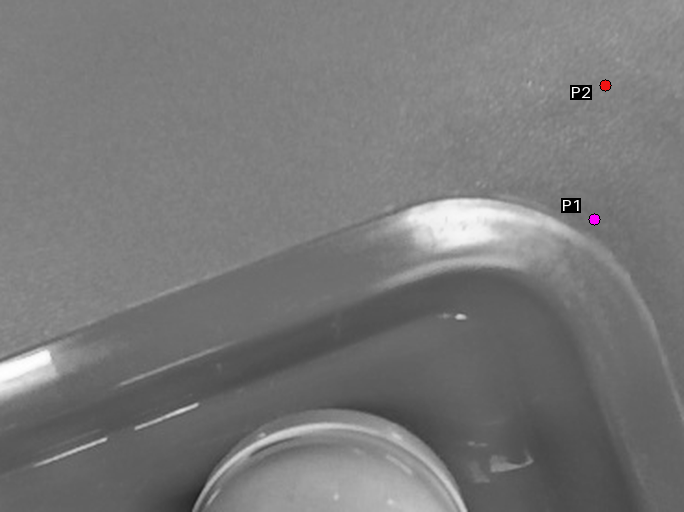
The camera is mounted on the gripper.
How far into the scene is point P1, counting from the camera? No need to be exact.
16 cm
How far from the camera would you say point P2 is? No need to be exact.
16 cm
